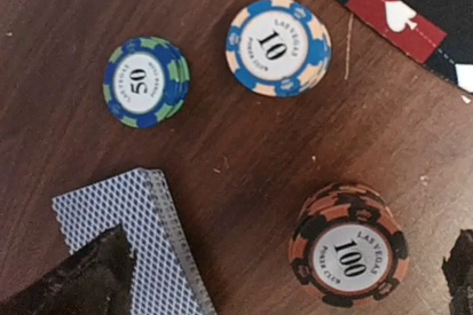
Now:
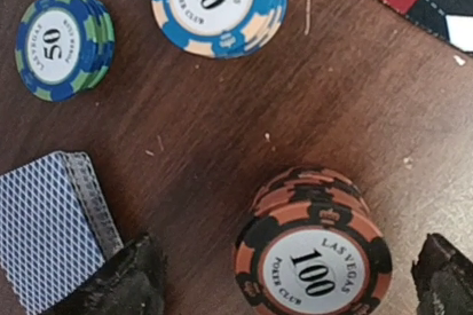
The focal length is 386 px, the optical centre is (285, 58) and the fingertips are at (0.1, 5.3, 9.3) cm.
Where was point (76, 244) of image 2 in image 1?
[150, 244]
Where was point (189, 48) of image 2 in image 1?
[256, 89]
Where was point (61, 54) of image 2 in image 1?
[146, 90]
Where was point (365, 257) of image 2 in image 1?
[389, 246]
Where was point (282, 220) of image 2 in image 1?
[329, 217]
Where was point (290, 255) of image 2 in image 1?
[334, 244]
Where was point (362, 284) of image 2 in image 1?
[386, 267]
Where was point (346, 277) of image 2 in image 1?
[374, 262]
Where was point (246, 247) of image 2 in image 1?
[301, 239]
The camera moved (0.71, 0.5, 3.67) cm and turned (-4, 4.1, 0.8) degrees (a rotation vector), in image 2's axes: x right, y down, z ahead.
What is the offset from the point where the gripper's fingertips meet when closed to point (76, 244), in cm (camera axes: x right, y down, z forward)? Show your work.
In image 1: (150, 244)
Lens distortion: too large to triangulate
Depth by eye: about 11.8 cm
Right of the camera: about -7.8 cm
Down from the camera: about 6.9 cm
Offset = (right, down, depth) - fingertips = (-7.8, 6.9, 11.8) - (0.1, 5.3, 9.3) = (-7.9, 1.6, 2.5) cm
Between the fingers? no
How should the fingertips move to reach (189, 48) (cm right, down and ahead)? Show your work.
In image 1: (256, 89)
Lens distortion: small
With the camera's turn undone = (256, 89) rotated by (4, -4.1, -0.8) degrees = (228, 63)
Disparity in x = 228 - 189 = 39 px
Pixels from centre = 228 - 285 = -57 px
Depth = (focal length * move right - pixels from centre * move ahead) / disparity = (386 * 0.71 - (-57) * 3.67) / 39 = (274.06 - (-209.19)) / 39 = 483.25 / 39 = 12.4 cm
Right of the camera = (x - centre x) * depth / focal length = (189 - 285) * 12.4 / 386 = -3.1 cm
Down from the camera = (y - centre y) * depth / focal length = (48 - 58) * 12.4 / 386 = -0.3 cm
Offset = (right, down, depth) - fingertips = (-3.1, -0.3, 12.4) - (0.1, 5.3, 9.3) = (-3.2, -5.6, 3.1) cm
Between the fingers? no
